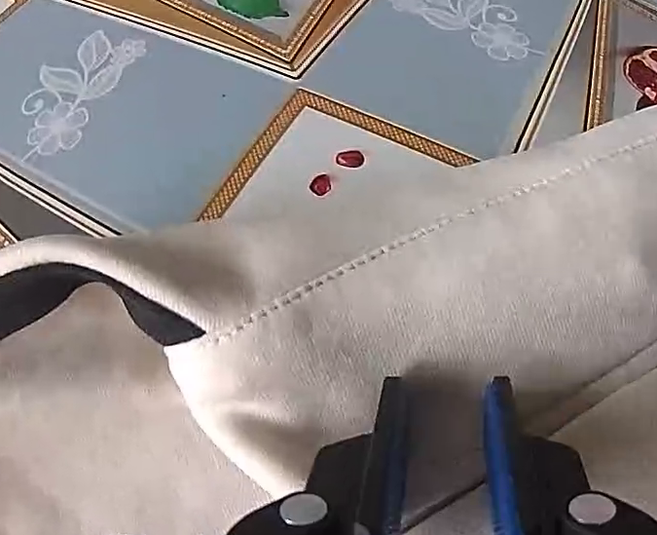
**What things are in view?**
Beige fabric, a patterned surface and gripper jaws.

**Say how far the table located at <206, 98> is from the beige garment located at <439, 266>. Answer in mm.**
105

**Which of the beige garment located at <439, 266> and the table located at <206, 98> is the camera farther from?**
table

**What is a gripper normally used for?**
It is used for grasping and holding objects.

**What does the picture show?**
A black and blue gripper is held over a piece of beige stitched fabric lying on a surface with a patterned covering.

